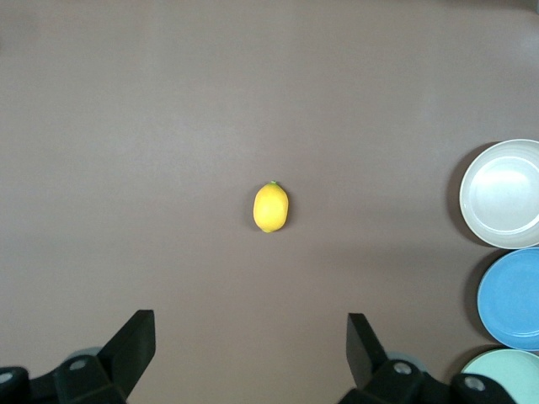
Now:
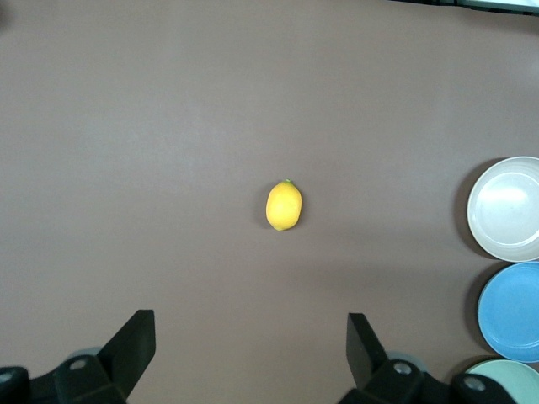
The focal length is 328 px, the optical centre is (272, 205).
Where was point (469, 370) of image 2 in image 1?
[472, 360]
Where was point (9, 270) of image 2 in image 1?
[19, 285]
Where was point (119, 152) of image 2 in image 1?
[109, 166]
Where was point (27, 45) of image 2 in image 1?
[14, 70]
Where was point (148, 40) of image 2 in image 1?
[127, 54]
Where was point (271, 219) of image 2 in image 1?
[259, 221]
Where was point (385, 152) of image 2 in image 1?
[371, 146]
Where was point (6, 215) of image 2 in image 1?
[11, 233]
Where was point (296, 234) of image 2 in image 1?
[287, 234]
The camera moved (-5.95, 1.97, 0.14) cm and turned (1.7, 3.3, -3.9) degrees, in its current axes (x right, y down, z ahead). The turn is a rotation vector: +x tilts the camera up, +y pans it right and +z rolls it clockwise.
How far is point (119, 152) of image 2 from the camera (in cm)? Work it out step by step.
Same point in image 1: (109, 166)
Lens distortion: small
Corrected for the turn = (109, 166) rotated by (-1.7, -3.3, 3.9) degrees = (88, 163)
Disparity in x = 88 - 119 = -31 px
Pixels from centre = 88 - 272 = -184 px
Depth = (focal length · move right - pixels from centre · move ahead) / disparity = (328 · (-5.95) - (-184) · 0.14) / (-31) = (-1951.6 - (-25.76)) / (-31) = -1925.84 / (-31) = 62.1 cm
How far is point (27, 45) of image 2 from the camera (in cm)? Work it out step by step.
Same point in image 1: (14, 70)
Lens distortion: small
Corrected for the turn = (14, 70) rotated by (-1.7, -3.3, 3.9) degrees = (-4, 57)
Disparity in x = -4 - 27 = -31 px
Pixels from centre = -4 - 272 = -276 px
Depth = (focal length · move right - pixels from centre · move ahead) / disparity = (328 · (-5.95) - (-276) · 0.14) / (-31) = (-1951.6 - (-38.64)) / (-31) = -1912.96 / (-31) = 61.7 cm
